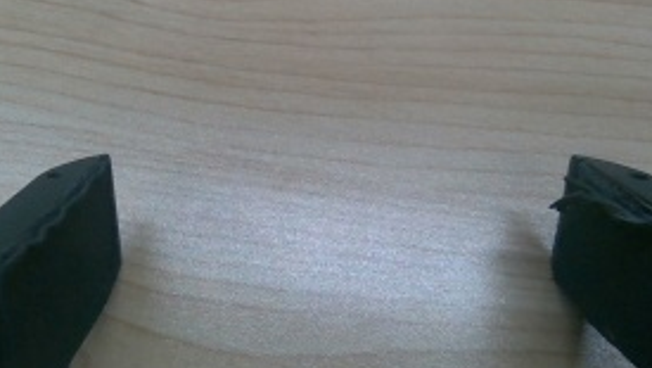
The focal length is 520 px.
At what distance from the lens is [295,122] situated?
0.378 feet

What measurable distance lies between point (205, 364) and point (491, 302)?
0.06m

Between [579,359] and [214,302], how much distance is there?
68 millimetres

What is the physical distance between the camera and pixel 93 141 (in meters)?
0.11

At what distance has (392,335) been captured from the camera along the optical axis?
0.322 feet

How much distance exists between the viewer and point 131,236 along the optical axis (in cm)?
10.3

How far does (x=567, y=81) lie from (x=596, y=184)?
0.05 m

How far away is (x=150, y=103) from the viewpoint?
11.5 centimetres

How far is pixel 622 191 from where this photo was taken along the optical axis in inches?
3.09

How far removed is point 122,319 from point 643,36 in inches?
5.41

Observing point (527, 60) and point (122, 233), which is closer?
point (122, 233)

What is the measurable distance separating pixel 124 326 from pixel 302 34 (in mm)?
77

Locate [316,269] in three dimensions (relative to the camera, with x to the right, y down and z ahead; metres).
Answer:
(-0.002, 0.017, 0.102)

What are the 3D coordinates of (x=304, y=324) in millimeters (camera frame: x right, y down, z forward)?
(-4, 26, 98)

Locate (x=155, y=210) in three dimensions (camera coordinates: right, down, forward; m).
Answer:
(-0.036, 0.005, 0.105)

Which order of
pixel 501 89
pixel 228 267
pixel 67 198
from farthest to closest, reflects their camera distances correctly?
pixel 501 89, pixel 228 267, pixel 67 198

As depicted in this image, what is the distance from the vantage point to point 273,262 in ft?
0.34

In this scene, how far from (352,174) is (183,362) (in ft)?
0.16

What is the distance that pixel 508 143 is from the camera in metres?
0.12

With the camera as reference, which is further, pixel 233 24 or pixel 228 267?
pixel 233 24

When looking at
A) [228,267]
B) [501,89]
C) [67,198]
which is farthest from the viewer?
[501,89]

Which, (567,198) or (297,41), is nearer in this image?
(567,198)

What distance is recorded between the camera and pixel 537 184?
113mm
